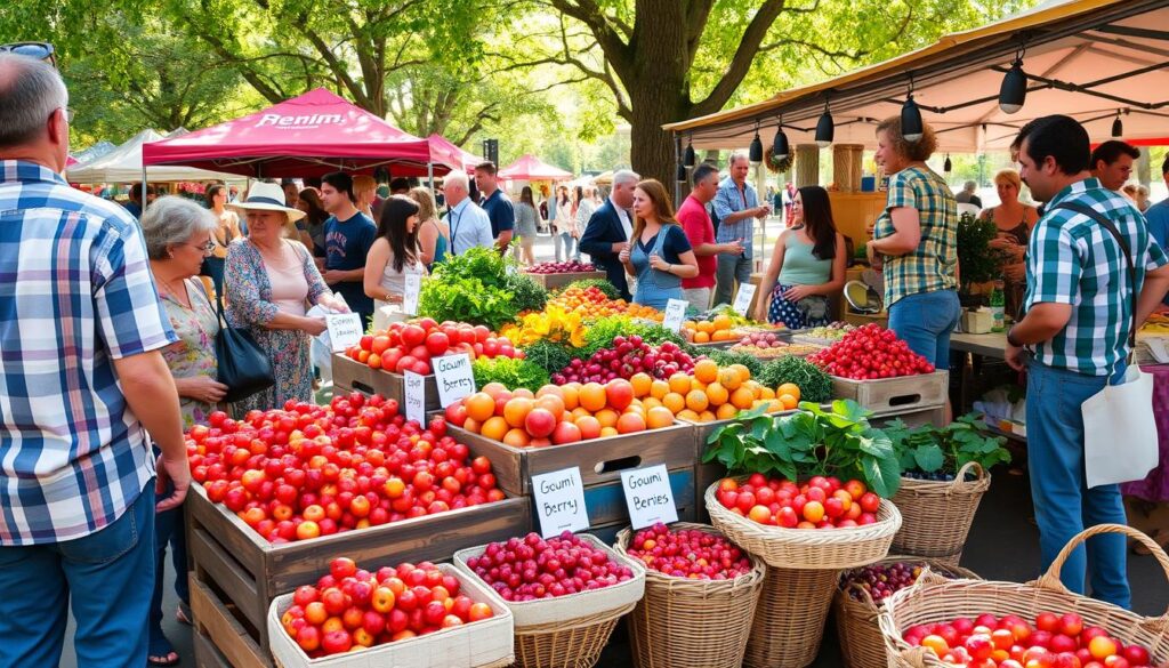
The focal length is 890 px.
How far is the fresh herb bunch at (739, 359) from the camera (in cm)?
426.6
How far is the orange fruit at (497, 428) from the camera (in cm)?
328.1
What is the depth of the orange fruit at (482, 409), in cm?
336.5
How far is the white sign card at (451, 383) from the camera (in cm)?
360.5
